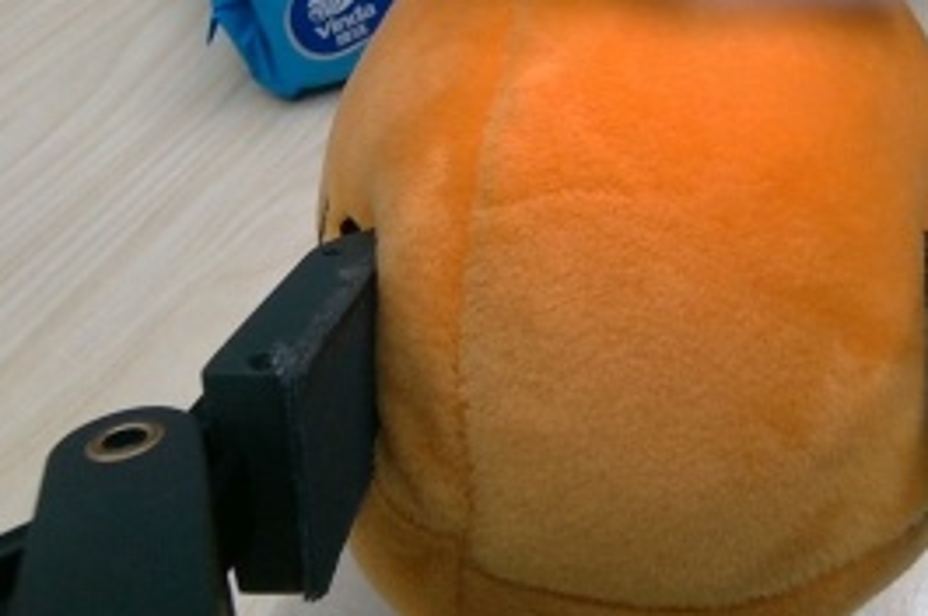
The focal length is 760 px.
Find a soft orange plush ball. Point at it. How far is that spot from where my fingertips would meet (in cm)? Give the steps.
Where the fingertips would meet: at (642, 278), depth ~ 11.4 cm
Soft orange plush ball: at (646, 166), depth ~ 7.3 cm
Forward = object depth - fingertip depth = 7.3 - 11.4 = -4.1 cm
Right of the fingertips ~ -0.3 cm
Down from the fingertips ~ -1.3 cm
Total distance = sqrt(forward**2 + right**2 + down**2) = sqrt((-4.1)**2 + (-0.3)**2 + (-1.3)**2) = 4.3 cm
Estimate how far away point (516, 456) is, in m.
0.07
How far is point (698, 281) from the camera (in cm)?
7.1
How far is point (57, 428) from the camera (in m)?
0.18
